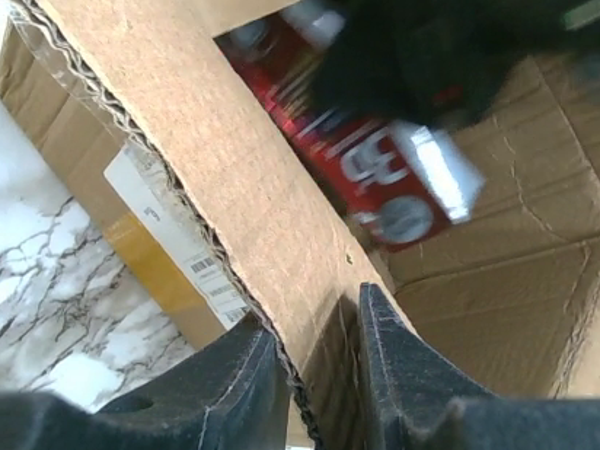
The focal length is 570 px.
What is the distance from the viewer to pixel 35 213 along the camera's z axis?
0.978ft

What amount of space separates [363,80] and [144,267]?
150mm

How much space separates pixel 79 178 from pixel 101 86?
0.203 meters

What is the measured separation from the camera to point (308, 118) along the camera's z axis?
0.263m

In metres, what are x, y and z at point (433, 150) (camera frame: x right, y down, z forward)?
(0.062, -0.034, 0.260)

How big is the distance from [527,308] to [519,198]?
0.061m

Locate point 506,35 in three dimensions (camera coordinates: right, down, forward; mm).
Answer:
(71, -65, 190)

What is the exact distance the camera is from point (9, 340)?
0.276 meters

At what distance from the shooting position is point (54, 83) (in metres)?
0.264

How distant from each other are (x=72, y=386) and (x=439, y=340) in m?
0.192

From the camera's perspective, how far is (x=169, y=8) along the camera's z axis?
0.130 meters

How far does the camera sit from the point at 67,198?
30.9cm

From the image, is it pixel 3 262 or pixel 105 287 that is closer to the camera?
pixel 3 262

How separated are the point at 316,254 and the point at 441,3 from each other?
0.345 ft

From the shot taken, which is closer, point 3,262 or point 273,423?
point 273,423

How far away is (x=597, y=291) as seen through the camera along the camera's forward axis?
0.264 meters

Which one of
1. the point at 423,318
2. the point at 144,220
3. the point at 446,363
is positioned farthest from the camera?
the point at 423,318

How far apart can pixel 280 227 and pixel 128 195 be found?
0.160 metres

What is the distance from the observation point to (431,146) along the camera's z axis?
0.258 metres

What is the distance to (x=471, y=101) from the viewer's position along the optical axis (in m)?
0.209

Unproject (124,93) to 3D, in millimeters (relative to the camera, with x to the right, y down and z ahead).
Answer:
(-32, -24, 107)

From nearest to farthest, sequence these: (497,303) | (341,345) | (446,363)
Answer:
(446,363), (341,345), (497,303)

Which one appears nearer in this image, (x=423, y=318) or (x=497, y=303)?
(x=497, y=303)
